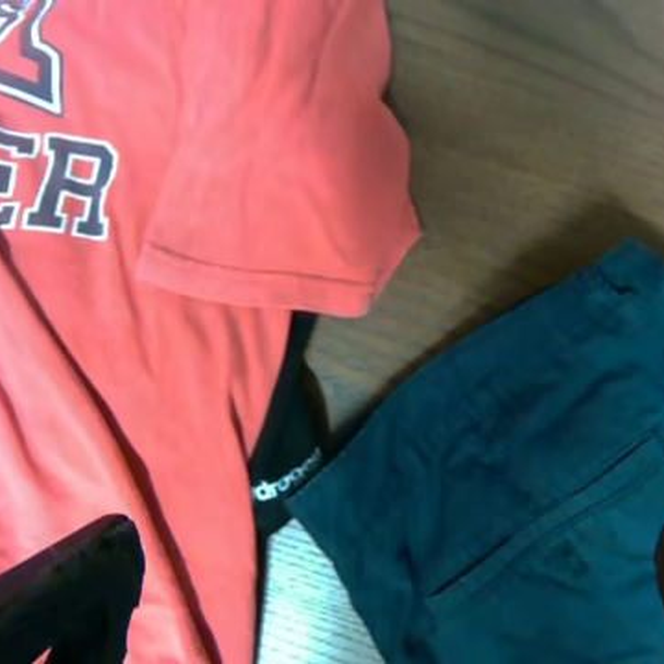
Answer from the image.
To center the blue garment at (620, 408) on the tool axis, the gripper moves 0.105 m to the right and 0.086 m down.
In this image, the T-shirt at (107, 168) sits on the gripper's left.
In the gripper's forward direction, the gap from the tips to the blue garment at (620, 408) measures 0.170 m.
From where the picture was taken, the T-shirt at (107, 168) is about 0.292 m away.
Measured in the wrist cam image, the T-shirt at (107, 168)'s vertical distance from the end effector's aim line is 0.016 m up.
